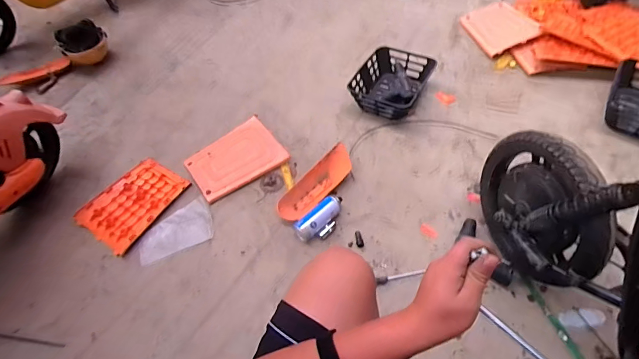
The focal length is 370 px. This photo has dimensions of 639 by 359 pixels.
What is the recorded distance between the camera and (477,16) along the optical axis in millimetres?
1890

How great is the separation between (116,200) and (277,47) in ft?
3.643

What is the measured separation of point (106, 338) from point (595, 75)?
78.78 inches

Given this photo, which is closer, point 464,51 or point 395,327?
point 395,327

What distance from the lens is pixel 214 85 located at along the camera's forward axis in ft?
5.619

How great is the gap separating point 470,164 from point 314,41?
1062 mm

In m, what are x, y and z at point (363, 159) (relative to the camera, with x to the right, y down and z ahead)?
(0.166, -0.074, 1.382)

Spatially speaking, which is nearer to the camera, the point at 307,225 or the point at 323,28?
the point at 307,225

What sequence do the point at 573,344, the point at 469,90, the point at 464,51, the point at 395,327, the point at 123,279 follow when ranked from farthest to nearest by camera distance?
the point at 464,51
the point at 469,90
the point at 123,279
the point at 573,344
the point at 395,327

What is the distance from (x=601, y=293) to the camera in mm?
753

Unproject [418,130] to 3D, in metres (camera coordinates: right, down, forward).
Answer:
(0.388, -0.194, 1.446)

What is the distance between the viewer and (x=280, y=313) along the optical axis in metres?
0.567

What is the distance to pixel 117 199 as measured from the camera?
1264mm

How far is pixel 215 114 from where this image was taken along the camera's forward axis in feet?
5.203

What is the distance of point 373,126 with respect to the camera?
57.91 inches

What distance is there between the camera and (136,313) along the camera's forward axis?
3.471ft

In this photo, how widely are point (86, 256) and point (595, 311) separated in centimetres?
147.3

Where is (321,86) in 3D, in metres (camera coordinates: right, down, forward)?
(0.009, -0.423, 1.676)

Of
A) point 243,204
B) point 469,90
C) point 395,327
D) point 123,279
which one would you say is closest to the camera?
point 395,327

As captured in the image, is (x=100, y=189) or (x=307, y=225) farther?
(x=100, y=189)

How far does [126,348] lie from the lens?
38.80 inches

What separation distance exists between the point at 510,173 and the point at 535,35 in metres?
1.052

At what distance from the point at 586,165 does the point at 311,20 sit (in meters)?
1.638
